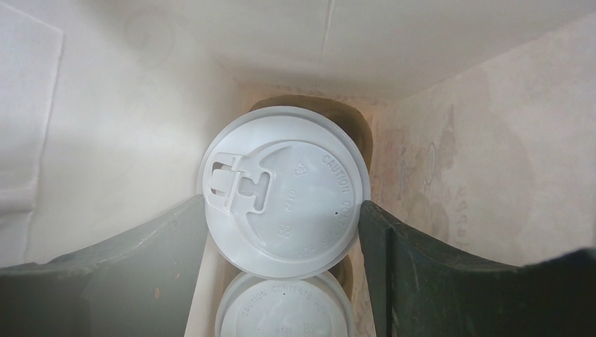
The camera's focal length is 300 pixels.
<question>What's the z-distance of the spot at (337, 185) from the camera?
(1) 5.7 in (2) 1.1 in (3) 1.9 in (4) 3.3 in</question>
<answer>(1) 5.7 in</answer>
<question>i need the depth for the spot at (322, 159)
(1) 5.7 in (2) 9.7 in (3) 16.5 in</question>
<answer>(1) 5.7 in</answer>
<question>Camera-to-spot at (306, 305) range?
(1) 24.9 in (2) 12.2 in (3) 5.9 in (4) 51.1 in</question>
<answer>(3) 5.9 in</answer>
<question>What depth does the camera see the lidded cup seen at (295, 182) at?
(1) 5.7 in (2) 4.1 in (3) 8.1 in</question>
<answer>(1) 5.7 in</answer>
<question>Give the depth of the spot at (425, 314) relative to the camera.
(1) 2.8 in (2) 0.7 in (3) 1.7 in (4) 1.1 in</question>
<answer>(1) 2.8 in</answer>
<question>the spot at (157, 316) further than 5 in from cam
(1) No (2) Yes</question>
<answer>(1) No</answer>
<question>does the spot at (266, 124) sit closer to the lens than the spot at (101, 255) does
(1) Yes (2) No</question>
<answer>(2) No</answer>
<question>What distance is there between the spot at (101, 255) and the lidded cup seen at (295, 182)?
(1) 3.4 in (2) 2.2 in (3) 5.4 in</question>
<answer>(1) 3.4 in</answer>
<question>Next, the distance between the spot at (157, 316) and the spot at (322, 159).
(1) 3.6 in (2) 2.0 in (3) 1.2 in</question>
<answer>(1) 3.6 in</answer>
